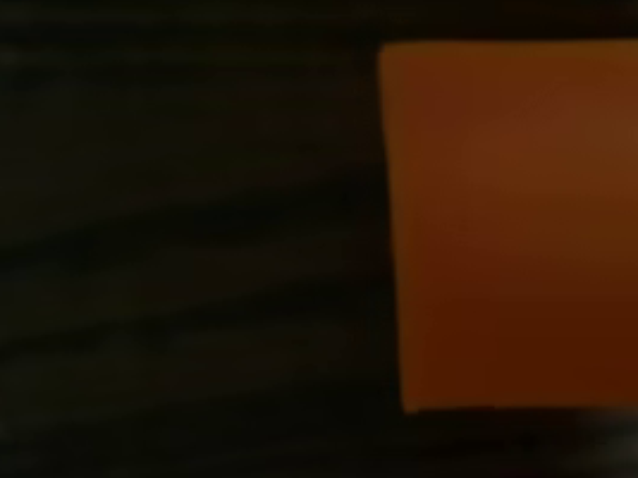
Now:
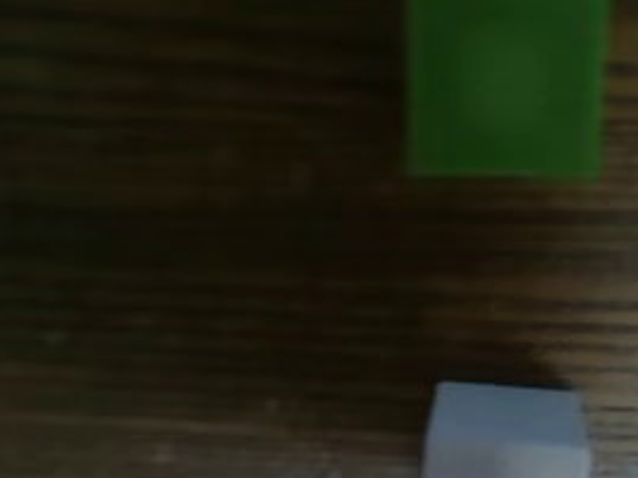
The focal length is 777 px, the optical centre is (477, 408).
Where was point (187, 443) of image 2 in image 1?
out of view
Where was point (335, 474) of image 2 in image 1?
out of view
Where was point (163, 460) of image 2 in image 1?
out of view
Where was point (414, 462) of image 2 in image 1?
out of view
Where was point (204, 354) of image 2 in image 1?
out of view
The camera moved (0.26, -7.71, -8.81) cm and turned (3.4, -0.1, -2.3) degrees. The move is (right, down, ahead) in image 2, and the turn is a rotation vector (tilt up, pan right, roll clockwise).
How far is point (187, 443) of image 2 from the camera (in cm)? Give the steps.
In image 1: out of view, so can't triangulate
Depth ≈ 14.8 cm
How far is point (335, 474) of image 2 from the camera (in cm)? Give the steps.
In image 1: out of view, so can't triangulate
Depth ≈ 15.0 cm
